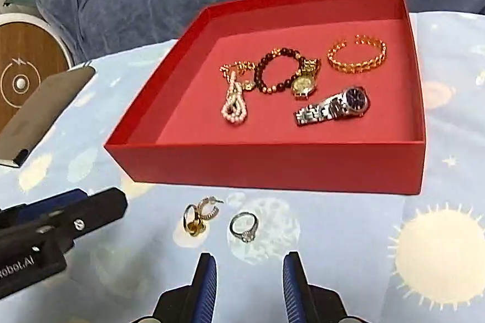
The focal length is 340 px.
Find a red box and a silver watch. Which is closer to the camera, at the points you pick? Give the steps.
Red box: pixel (312, 21), depth ≈ 36.8 cm
Silver watch: pixel (350, 104), depth ≈ 25.5 cm
Depths: 25.5 < 36.8
Closer: silver watch
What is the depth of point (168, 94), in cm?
34.1
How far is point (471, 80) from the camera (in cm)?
23.9
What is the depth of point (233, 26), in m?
0.404
